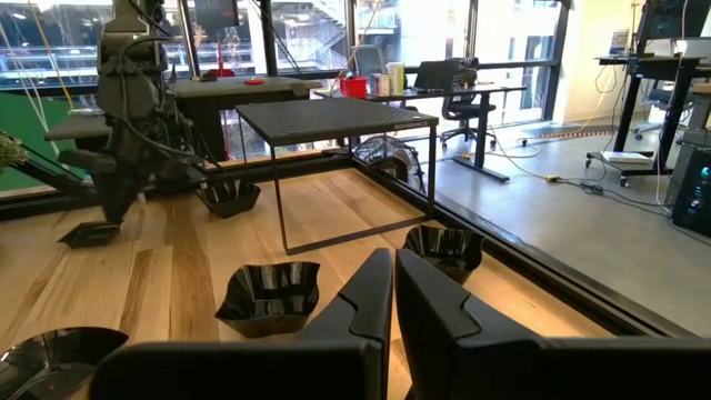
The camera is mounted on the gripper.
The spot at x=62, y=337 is 0.02 metres above the table.
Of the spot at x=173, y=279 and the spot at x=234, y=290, the spot at x=234, y=290 is higher.
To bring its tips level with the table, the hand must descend 0.18 metres.
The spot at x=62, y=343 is 0.02 metres above the table.
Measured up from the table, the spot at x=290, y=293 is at 0.02 metres.
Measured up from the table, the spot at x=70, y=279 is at 0.00 metres.
